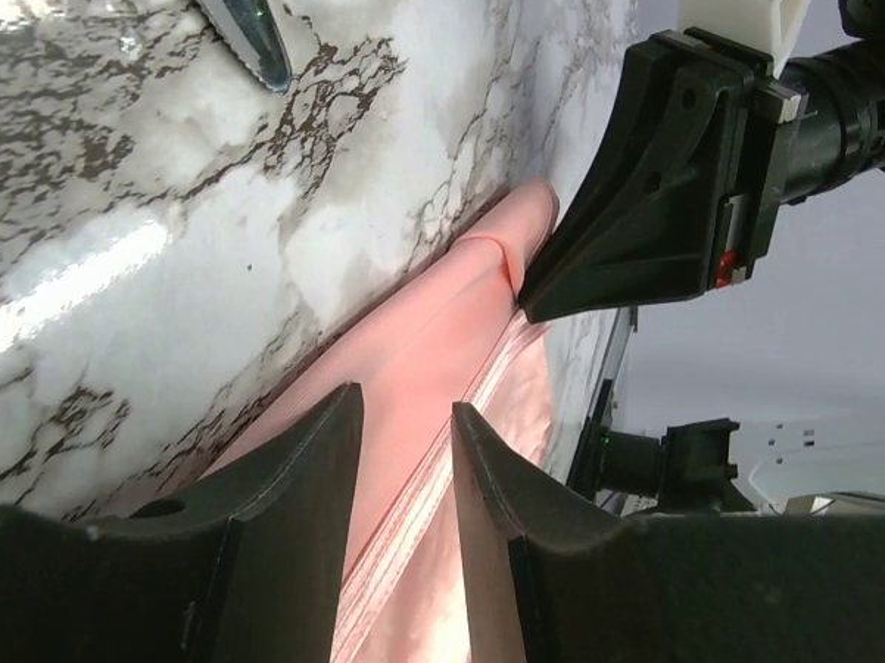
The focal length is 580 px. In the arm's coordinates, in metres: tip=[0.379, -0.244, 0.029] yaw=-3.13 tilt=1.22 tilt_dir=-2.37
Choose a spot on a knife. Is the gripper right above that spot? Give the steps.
Knife: at (234, 6)
Where the gripper would land: (362, 409)
Error right in the image ~ -0.041 m
Error up in the image ~ 0.085 m
Image right, in the arm's axes = (cos(yaw), sin(yaw)) = (cos(-3.13), sin(-3.13)) = (-1.000, -0.012)
Image up, in the arm's axes = (-sin(yaw), cos(yaw)) = (0.012, -1.000)
Move = error right * image right + error up * image up = -0.041 * (-1.000, -0.012) + 0.085 * (0.012, -1.000) = (0.042, -0.085) m
Goal = tip + move = (0.379, -0.244) + (0.042, -0.085) = (0.421, -0.329) m
Distance to move = sqrt(0.042**2 + (-0.085)**2) = 0.095 m
Lined up (within 0.02 m)? 0.095 >= 0.02, so no
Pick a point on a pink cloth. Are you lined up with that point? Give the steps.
Pink cloth: at (451, 341)
Where the gripper would land: (362, 409)
Error right in the image ~ 0.061 m
Error up in the image ~ 0.009 m
Image right, in the arm's axes = (cos(yaw), sin(yaw)) = (cos(-3.13), sin(-3.13)) = (-1.000, -0.012)
Image up, in the arm's axes = (-sin(yaw), cos(yaw)) = (0.012, -1.000)
Move = error right * image right + error up * image up = 0.061 * (-1.000, -0.012) + 0.009 * (0.012, -1.000) = (-0.061, -0.010) m
Goal = tip + move = (0.379, -0.244) + (-0.061, -0.010) = (0.318, -0.254) m
Distance to move = sqrt((-0.061)**2 + (-0.010)**2) = 0.062 m
Lined up (within 0.02 m)? 0.062 >= 0.02, so no
